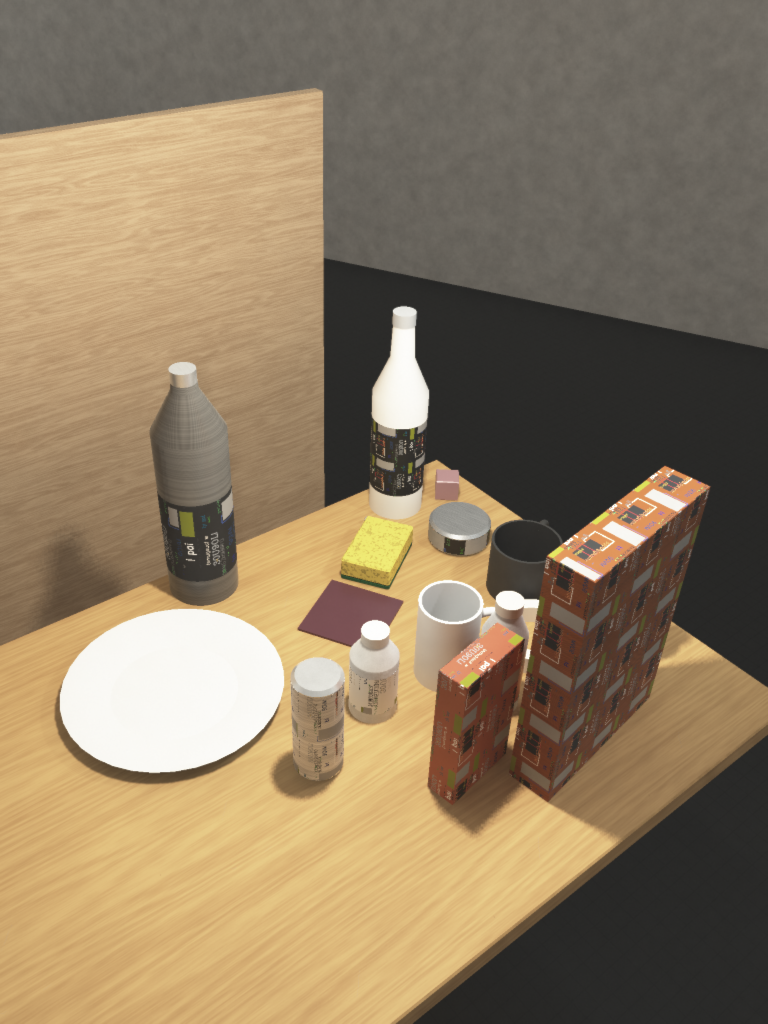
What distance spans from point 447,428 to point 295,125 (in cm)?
185.9

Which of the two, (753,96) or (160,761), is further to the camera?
(753,96)

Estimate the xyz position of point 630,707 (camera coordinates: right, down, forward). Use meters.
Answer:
(0.273, 0.216, 1.060)

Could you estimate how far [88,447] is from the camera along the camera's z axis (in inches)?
57.26

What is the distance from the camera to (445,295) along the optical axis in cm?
407.8

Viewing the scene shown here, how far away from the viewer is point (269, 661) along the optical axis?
1109 millimetres

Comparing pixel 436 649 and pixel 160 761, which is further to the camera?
pixel 436 649

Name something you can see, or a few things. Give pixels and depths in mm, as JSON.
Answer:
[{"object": "bottle", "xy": [399, 426], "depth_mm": 1268}]

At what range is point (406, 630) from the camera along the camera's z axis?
1.179m

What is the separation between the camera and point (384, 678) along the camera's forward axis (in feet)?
3.342

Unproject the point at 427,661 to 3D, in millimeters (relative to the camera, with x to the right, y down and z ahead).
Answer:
(49, 169, 1079)

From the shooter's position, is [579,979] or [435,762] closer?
[435,762]

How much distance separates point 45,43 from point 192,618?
4.116 metres

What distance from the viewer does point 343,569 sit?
1.242m

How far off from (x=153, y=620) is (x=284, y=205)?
68.5 centimetres

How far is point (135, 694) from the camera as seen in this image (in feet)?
3.527

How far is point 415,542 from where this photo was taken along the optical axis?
131.9 centimetres

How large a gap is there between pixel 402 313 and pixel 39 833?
2.369 ft
